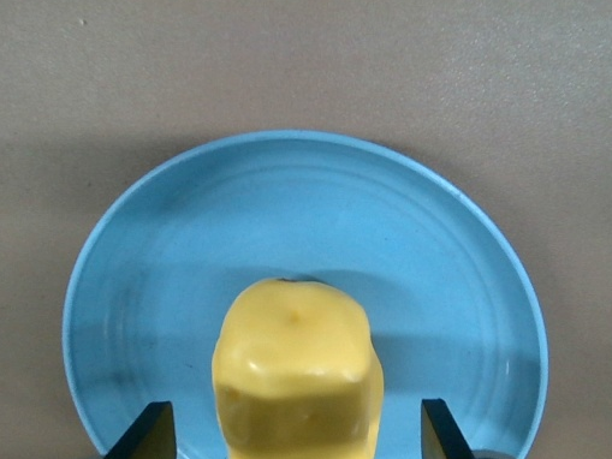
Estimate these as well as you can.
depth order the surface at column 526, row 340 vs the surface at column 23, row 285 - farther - the surface at column 23, row 285
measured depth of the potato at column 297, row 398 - 15.5 centimeters
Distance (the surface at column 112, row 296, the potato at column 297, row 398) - 9.5 centimeters
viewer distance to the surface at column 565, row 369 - 19.2 centimeters
